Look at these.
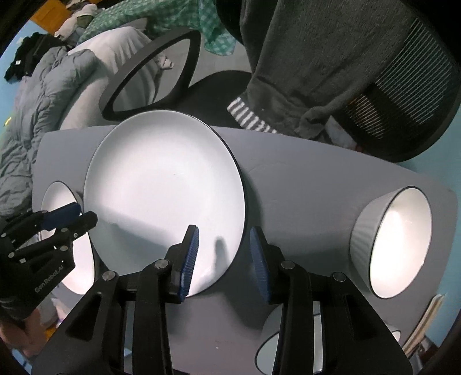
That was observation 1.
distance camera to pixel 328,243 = 6.0 in.
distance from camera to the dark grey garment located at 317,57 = 8.0 in.
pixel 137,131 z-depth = 5.5 in.
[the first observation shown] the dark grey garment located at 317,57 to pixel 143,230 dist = 13.5 in.
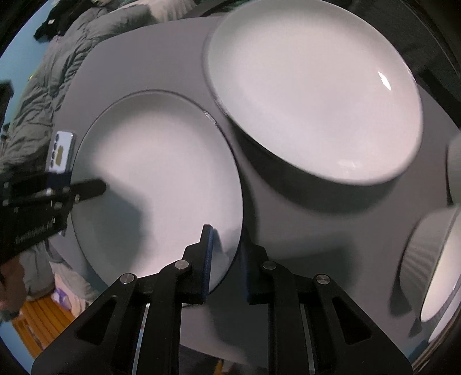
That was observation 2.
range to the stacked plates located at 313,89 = 3.9 in.
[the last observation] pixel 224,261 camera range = 4.2 in.
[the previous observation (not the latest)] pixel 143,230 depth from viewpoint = 5.9 in.
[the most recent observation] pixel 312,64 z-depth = 3.8 in.
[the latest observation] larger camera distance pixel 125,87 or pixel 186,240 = Pixel 125,87.
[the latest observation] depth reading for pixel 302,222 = 4.4 in.
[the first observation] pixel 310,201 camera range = 6.2 in.
